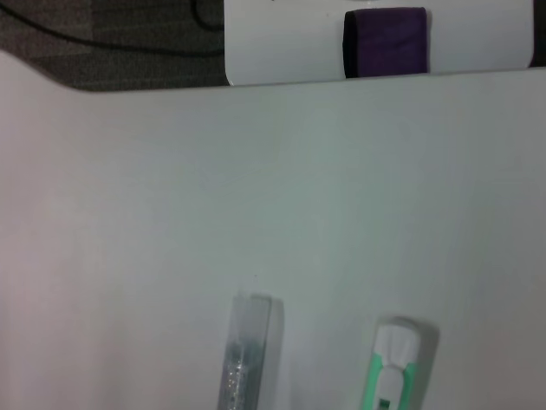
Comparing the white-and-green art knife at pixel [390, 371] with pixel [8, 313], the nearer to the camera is the white-and-green art knife at pixel [390, 371].
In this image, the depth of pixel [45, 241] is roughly 0.23 m.
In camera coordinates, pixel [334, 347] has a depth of 0.21 m.
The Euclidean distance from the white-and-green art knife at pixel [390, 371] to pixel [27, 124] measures 0.19 m.
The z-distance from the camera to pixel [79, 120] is 0.23 m.
